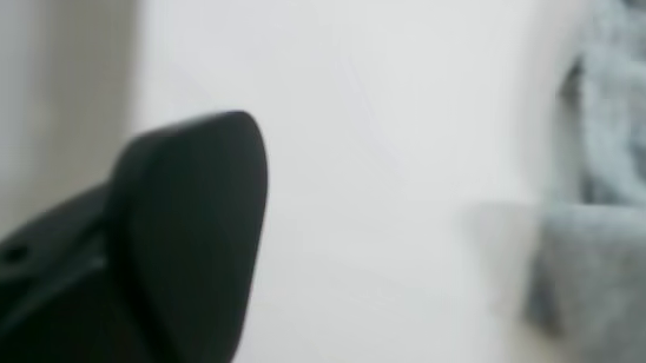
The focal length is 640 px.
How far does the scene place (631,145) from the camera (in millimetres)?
273

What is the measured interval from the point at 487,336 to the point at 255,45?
194 millimetres

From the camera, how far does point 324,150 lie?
1.112 feet

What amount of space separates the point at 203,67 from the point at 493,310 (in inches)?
7.91

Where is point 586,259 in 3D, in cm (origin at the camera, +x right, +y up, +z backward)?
(11.5, -3.5, -26.4)

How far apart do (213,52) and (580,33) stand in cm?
19.4

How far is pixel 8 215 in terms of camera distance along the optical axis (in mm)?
534

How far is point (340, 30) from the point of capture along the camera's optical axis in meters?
0.342

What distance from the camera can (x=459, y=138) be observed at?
0.312 metres

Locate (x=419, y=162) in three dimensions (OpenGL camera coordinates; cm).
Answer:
(4.8, 1.0, -31.9)

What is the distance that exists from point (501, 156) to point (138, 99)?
204mm

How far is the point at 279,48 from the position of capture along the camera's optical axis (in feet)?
1.161

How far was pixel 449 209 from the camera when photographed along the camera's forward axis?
0.310 m

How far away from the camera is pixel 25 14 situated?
1.689 ft

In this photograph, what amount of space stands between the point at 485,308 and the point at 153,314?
237 mm

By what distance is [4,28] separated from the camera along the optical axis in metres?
0.512

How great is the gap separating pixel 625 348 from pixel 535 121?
11.3 cm

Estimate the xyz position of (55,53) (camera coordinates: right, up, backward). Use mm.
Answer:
(-180, 90, -515)
